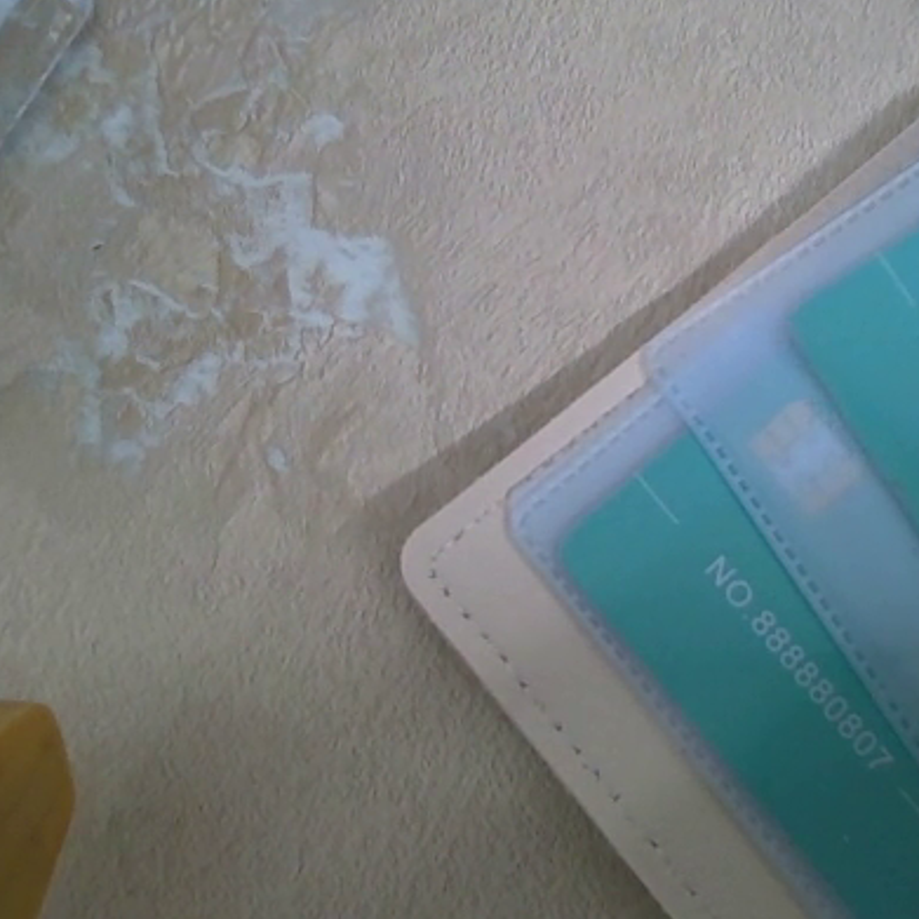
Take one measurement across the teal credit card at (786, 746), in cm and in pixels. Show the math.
True span ~ 1.8 cm
Edges: (727, 788), (866, 691)
Span in pixels = sqrt((866 - 727)**2 + (788 - 691)**2) = 169 px
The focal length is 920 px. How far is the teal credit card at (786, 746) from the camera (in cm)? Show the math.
Distance from the camera = focal length * true span / span in pixels = 920 * 1.8 / 169 = 9.8 cm
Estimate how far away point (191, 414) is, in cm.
10.7
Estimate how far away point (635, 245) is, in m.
0.108
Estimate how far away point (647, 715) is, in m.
0.099
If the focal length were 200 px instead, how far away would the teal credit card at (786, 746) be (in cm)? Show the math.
Distance from the camera = focal length * true span / span in pixels = 200 * 1.8 / 169 = 2.1 cm
